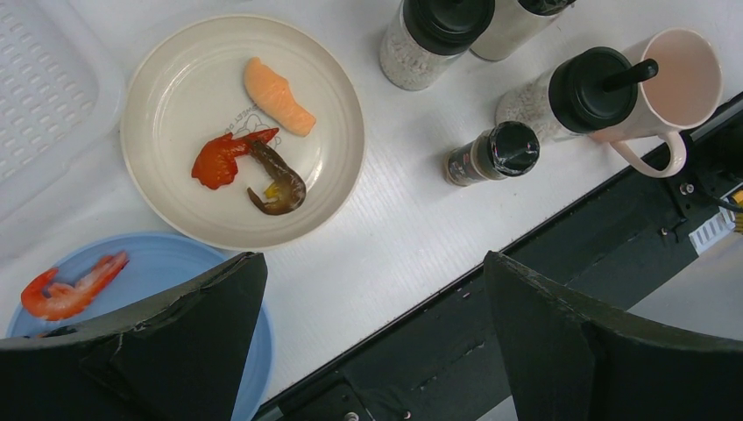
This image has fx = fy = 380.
Query: If the orange shrimp at (70, 288) were moved to the other side of the curled brown shrimp at (275, 180), which way would it travel in the picture, right or left?
Result: right
Query: Which direction would be a mistaken instruction for sliding from the curled brown shrimp at (275, 180) over to the orange shrimp at (70, 288) in this image, left or right?
Result: right
